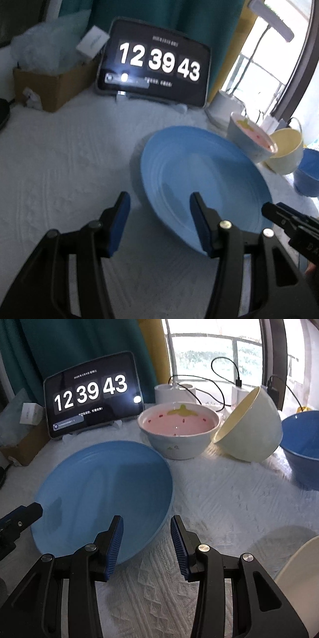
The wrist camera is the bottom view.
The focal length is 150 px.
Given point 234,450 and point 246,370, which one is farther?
point 246,370

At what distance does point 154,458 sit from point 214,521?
0.101m

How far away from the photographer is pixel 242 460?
21.2 centimetres

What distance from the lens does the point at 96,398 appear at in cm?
29.3

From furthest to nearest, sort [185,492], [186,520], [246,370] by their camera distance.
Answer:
[246,370]
[185,492]
[186,520]

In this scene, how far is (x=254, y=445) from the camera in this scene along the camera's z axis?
0.160 m

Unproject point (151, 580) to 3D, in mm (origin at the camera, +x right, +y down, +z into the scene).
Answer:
(-6, 95, 118)

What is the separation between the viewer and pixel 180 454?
19.9 centimetres

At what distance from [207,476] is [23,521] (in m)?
0.229

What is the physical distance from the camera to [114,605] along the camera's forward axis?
0.099m

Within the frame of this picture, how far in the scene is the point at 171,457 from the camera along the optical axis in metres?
0.214

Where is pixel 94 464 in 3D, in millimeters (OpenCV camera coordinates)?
(-94, -20, 203)

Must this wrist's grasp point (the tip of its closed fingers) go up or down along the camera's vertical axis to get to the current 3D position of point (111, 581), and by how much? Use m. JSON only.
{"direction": "down", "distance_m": 0.064}

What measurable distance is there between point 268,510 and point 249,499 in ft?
0.104

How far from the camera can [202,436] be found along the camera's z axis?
0.552ft

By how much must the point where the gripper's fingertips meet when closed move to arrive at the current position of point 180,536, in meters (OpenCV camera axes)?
(0.024, 0.000, -0.036)

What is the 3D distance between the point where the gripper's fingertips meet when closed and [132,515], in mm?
36

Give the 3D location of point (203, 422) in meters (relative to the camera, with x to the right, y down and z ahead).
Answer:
(0.075, -0.093, 0.234)

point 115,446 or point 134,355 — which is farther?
point 134,355

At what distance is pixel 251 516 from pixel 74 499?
22.3cm

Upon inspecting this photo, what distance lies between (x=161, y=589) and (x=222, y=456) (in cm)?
20.0

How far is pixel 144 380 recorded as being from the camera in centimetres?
31.4

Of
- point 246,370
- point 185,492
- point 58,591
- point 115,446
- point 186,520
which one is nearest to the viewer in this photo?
point 58,591

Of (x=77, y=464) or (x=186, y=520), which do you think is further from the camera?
(x=77, y=464)

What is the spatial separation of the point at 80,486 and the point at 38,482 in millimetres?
125

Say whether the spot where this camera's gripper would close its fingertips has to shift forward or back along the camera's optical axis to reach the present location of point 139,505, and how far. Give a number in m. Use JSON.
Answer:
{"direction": "forward", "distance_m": 0.033}

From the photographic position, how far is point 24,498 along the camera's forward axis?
197 millimetres
